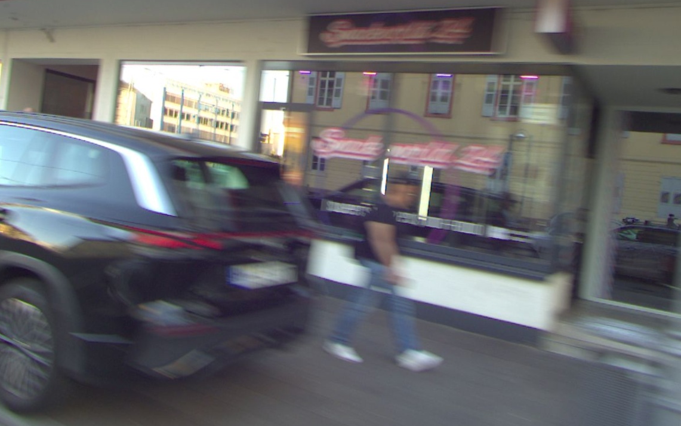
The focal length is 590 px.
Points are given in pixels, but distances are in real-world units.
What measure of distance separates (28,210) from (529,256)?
4.74 metres

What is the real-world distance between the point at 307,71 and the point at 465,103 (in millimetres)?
24108

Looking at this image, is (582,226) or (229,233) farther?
(582,226)

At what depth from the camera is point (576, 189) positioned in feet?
21.8

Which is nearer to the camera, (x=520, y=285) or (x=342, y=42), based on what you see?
(x=520, y=285)

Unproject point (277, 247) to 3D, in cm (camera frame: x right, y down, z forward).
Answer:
(-37, 19, 346)

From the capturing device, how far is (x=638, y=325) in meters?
7.46

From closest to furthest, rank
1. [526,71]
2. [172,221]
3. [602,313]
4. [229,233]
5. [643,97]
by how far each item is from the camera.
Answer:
[172,221] < [229,233] < [526,71] < [643,97] < [602,313]

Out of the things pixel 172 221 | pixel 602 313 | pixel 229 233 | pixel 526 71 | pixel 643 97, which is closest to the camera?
pixel 172 221

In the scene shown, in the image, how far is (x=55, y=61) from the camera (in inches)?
404

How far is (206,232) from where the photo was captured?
10.1 ft

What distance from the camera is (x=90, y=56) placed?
9584 mm

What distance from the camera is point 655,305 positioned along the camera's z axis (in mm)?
7613

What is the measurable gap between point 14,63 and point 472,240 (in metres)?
8.94

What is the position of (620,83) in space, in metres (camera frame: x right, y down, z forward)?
(3.04, -1.35, 6.42)

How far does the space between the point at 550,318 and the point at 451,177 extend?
1.70 m

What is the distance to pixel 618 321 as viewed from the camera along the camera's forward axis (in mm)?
6756

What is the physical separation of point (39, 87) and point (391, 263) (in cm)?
956

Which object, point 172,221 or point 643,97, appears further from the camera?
point 643,97

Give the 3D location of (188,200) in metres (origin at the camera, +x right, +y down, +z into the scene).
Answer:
(-0.81, -0.06, 3.12)

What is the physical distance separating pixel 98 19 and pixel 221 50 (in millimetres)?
2383

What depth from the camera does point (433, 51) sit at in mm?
6451

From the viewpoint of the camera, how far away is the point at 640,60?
5.61 m
